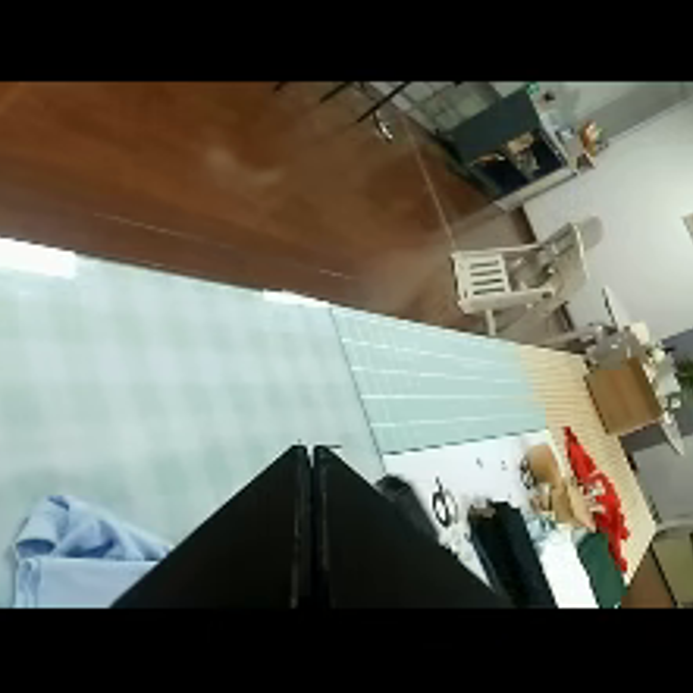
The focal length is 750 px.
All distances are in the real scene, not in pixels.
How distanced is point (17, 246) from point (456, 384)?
1.031 metres

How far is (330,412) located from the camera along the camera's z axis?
105.0 centimetres

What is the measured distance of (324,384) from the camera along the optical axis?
106.7 centimetres

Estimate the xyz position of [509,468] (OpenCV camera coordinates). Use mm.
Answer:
(347, 261, 1615)

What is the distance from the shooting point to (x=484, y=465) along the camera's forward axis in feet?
4.887

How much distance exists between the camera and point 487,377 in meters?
1.740

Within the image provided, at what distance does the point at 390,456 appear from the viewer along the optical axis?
45.37 inches

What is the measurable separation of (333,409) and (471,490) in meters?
0.441

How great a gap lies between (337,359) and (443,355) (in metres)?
0.466

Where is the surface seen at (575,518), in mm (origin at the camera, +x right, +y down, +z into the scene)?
(524, 396, 1739)

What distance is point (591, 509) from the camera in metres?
1.977

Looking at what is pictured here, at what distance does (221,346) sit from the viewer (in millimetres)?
884

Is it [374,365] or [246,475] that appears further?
[374,365]

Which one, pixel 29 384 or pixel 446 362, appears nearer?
pixel 29 384

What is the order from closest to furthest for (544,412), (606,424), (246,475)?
(246,475)
(544,412)
(606,424)

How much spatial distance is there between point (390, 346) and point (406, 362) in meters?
0.053

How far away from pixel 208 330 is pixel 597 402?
7.195 ft

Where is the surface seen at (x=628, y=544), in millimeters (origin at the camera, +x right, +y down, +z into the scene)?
(852, 598, 2296)

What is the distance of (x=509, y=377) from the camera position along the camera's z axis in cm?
190.3

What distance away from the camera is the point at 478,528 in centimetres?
128.9

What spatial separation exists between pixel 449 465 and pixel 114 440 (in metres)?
0.778

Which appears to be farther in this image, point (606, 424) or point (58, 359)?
point (606, 424)

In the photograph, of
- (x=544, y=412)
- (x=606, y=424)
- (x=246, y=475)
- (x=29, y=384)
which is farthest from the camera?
(x=606, y=424)
